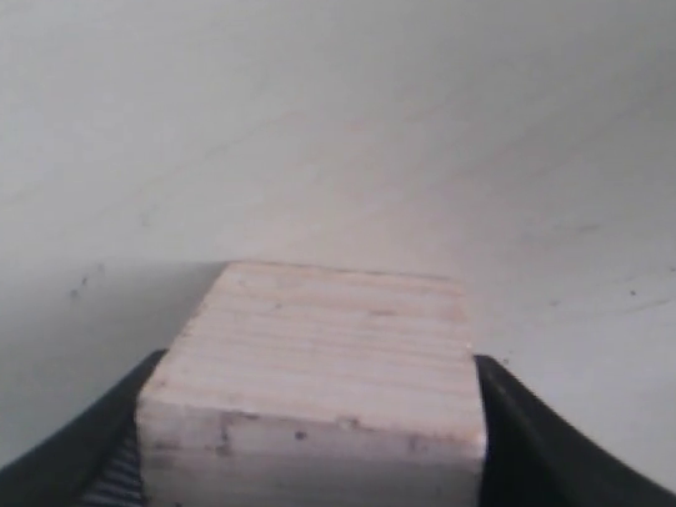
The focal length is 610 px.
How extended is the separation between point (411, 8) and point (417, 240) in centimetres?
4.5

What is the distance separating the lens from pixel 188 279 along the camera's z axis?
0.14 meters

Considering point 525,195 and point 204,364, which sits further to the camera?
point 525,195

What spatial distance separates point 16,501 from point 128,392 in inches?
1.14

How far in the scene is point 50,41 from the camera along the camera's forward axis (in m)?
0.12

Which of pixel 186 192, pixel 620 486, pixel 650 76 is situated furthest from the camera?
pixel 186 192

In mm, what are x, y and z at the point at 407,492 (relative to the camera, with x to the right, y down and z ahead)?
(10, 33, 87)

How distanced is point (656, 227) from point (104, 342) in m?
0.12

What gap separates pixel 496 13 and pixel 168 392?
0.273 ft

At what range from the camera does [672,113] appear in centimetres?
11.1

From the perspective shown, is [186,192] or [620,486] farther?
[186,192]

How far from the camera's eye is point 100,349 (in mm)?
151

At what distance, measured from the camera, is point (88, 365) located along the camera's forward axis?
15.3 cm

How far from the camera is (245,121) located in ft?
0.40

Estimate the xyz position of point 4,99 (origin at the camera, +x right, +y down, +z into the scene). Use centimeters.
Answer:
(-7.0, -3.2, 12.7)

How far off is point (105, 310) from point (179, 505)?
6.7 cm

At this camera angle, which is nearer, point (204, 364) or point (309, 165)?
point (204, 364)

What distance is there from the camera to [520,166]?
4.68 inches

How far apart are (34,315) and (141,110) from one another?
61 mm

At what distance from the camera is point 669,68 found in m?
0.11

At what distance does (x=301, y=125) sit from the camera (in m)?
0.12

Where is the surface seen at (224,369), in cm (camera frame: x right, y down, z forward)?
(-1.7, 1.8, 9.4)

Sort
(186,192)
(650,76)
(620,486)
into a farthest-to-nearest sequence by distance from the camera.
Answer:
(186,192) > (650,76) > (620,486)
